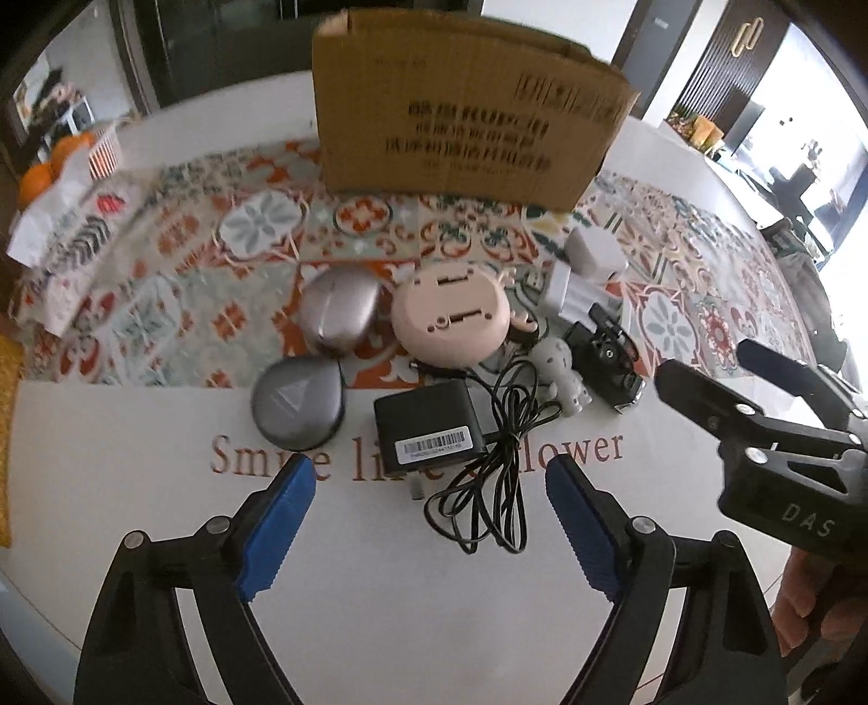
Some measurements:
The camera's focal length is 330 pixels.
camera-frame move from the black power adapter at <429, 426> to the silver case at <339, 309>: 5.2 centimetres left, 6.3 centimetres up and 2.1 centimetres forward
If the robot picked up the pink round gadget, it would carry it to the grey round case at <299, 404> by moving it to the left in the frame.
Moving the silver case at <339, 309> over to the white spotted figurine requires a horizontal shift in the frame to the right.
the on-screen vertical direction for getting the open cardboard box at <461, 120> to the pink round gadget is down
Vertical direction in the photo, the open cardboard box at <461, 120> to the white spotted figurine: down.
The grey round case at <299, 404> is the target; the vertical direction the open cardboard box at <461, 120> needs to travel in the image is down.
